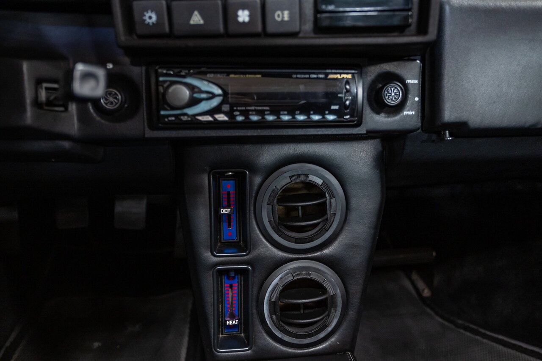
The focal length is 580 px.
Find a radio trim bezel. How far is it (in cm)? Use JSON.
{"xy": [252, 125], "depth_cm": 49.7}
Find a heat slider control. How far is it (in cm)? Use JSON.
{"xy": [231, 302], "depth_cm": 59.4}
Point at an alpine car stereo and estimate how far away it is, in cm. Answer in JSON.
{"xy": [255, 96], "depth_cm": 49.0}
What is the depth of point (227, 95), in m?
0.486
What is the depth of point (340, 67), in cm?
49.8
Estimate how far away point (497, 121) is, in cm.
50.9
